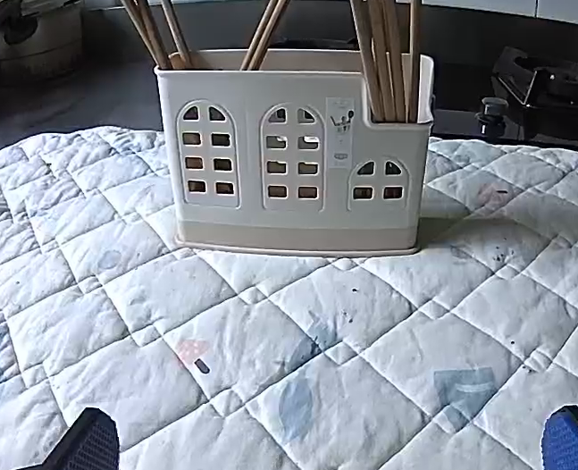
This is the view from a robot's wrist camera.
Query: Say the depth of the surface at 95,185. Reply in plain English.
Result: The surface at 95,185 has a depth from the camera of 54.0 centimeters.
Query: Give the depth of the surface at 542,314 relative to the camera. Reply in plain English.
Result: Looking through the camera, the surface at 542,314 is about 35.0 centimeters away.
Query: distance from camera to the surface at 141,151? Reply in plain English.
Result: The camera is separated from the surface at 141,151 by 61.8 centimeters.
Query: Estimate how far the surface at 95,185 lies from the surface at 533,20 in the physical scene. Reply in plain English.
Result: The distance from the surface at 533,20 to the surface at 95,185 is 92.9 centimeters.
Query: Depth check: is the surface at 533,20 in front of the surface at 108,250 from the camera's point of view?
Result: No.
